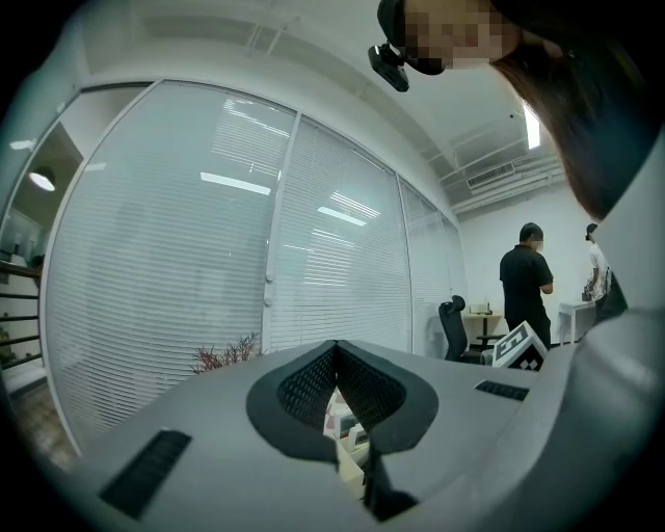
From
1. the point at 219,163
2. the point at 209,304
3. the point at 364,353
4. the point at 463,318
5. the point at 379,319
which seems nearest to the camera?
the point at 364,353

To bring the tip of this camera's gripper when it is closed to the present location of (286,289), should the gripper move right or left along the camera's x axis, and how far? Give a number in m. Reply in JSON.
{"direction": "left", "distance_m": 0.214}

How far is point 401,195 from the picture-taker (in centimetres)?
138.2

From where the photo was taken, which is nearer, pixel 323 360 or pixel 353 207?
pixel 323 360

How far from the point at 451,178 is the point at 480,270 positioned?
1921 mm

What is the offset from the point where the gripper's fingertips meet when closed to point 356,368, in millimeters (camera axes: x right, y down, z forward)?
(5, 5, -30)

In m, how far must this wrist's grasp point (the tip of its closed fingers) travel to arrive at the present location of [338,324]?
0.71

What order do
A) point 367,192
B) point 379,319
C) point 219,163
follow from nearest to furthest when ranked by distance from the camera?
point 219,163, point 379,319, point 367,192

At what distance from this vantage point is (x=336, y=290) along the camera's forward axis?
0.80 m

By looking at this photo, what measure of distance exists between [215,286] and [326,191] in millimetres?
755

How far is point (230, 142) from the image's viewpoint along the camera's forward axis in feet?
1.91

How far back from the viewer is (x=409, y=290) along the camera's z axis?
1.20 meters

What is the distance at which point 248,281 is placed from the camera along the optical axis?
1.912ft

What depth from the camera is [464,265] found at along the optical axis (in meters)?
2.56

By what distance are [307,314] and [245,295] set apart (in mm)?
279

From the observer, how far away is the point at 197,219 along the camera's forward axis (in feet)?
1.61

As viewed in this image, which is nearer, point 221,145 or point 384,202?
point 221,145

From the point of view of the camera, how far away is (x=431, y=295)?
1437 millimetres

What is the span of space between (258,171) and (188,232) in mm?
426

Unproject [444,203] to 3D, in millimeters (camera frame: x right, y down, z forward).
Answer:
(2000, -1140, 2395)

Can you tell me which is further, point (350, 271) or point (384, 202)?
point (384, 202)

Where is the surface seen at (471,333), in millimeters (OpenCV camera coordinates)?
(2528, 1241, 2212)

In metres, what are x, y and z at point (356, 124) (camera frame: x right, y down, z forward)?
(0.233, -1.434, 1.258)

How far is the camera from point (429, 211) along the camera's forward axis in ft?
5.96

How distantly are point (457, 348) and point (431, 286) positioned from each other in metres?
0.66

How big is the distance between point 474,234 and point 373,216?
2.95 m

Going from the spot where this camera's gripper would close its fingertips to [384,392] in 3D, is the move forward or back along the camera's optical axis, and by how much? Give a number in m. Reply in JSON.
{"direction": "back", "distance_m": 0.051}
